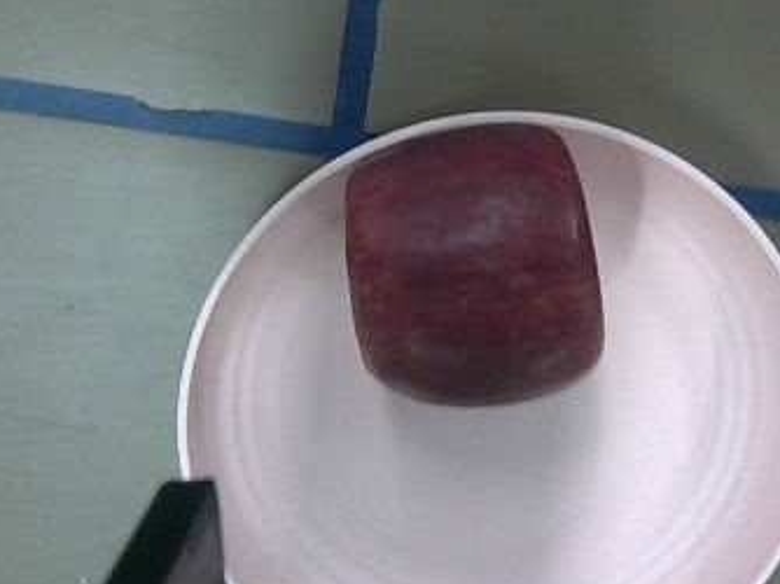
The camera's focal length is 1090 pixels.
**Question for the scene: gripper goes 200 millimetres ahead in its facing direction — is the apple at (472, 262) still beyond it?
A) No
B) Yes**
A)

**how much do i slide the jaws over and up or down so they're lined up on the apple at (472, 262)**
left 13 millimetres, then up 10 millimetres

